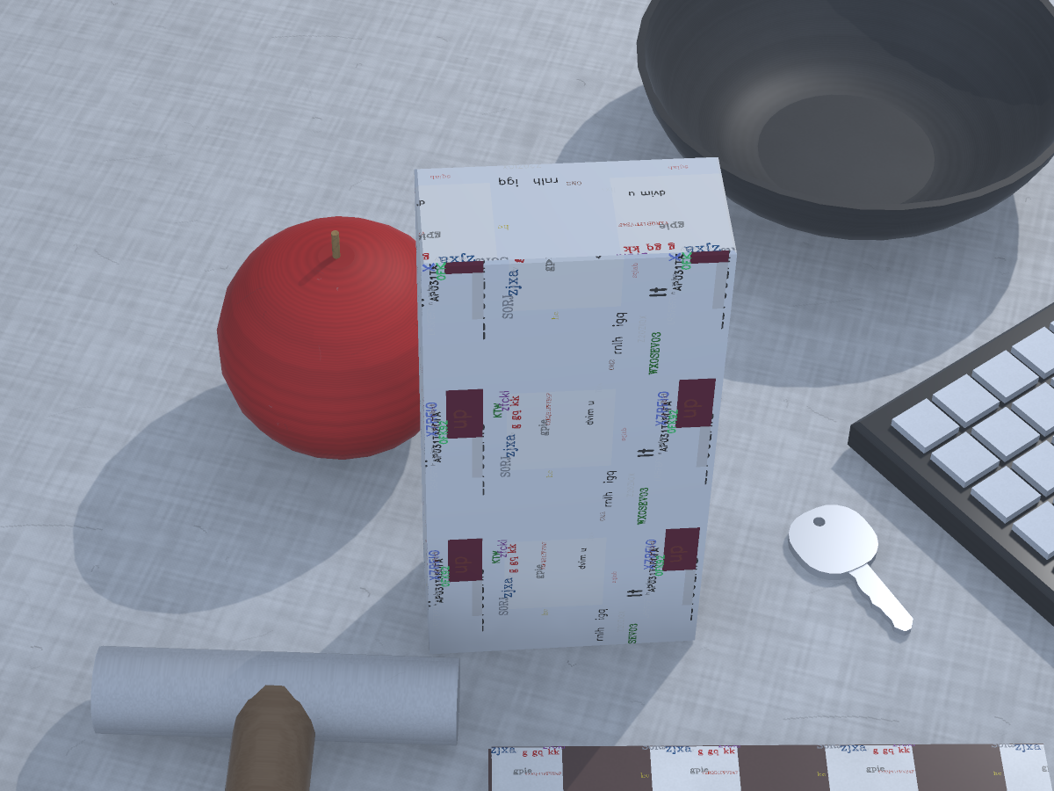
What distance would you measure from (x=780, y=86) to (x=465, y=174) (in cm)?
31.4

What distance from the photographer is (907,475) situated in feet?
2.67

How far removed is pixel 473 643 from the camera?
77.3cm

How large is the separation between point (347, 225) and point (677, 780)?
212mm

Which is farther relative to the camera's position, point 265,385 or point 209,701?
point 265,385

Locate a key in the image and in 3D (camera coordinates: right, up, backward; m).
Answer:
[845,556], at (0.104, -0.053, -0.802)

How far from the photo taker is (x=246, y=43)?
98.1 centimetres

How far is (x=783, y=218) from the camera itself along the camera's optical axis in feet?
2.85

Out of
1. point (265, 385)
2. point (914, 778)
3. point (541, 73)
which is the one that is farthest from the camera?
point (541, 73)

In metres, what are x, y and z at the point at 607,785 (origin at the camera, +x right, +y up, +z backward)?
(0.024, -0.117, -0.732)

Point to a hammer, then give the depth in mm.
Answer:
(275, 703), 732 mm

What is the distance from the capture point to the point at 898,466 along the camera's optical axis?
2.682 feet

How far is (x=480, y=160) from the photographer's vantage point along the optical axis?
936 mm

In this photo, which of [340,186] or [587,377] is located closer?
[587,377]

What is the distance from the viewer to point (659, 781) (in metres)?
0.73

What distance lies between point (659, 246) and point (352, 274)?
0.16m

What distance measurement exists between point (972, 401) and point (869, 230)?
0.07 m

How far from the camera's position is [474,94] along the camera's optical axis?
96.2 cm

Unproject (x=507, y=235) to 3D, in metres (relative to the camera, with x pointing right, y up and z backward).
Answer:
(-0.005, 0.043, -0.658)
